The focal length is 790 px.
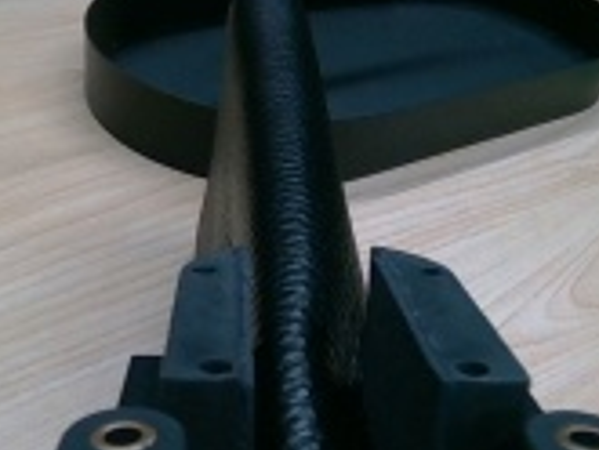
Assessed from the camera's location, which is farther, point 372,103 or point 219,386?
point 372,103

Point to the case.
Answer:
(288,110)

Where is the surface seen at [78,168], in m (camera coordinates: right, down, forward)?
(-0.085, -0.021, 0.298)

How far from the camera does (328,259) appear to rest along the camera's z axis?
12.9 centimetres

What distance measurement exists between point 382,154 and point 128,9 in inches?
5.85

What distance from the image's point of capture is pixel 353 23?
1.501ft

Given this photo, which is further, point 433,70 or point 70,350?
point 433,70

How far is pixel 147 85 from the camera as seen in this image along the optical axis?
29.7cm

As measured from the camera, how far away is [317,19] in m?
0.453

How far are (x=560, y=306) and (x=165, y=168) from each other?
0.506ft

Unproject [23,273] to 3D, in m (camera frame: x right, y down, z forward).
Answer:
(-0.088, 0.016, 0.245)

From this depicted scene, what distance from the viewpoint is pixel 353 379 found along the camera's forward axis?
101 mm

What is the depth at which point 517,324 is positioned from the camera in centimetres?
26.7

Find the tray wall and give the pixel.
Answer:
(372, 136)

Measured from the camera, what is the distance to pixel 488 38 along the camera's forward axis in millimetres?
472

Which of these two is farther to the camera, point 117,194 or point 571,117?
point 571,117

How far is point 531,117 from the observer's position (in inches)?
15.08

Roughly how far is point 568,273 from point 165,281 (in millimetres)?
147

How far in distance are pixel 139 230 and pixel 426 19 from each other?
27.1 cm
